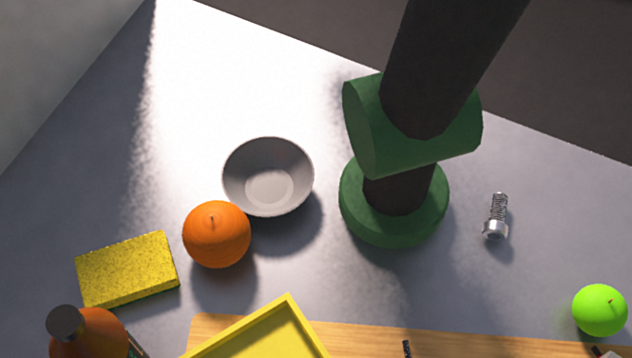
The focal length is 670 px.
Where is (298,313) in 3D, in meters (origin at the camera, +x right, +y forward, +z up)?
(-0.020, 0.771, -0.156)

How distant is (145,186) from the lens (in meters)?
0.881

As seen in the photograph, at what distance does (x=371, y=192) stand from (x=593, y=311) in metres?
0.284

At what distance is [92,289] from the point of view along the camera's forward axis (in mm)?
782

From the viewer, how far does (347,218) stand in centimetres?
83.2

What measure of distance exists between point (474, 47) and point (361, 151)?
0.780 feet

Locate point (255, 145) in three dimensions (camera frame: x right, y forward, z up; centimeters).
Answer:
(-8.0, 87.8, 4.4)

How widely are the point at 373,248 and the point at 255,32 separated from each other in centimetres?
39.0

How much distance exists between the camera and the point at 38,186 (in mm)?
881

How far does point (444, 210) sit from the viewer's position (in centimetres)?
82.5

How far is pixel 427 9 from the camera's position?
47.7 centimetres

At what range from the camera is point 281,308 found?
79.3cm

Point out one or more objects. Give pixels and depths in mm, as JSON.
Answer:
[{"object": "sponge", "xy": [126, 271], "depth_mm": 793}, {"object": "bowl", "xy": [267, 175], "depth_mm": 884}, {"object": "bolt", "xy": [496, 219], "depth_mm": 828}]

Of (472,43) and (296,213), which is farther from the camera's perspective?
(296,213)

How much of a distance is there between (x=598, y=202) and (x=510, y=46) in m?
1.090

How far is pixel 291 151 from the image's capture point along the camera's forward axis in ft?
2.879
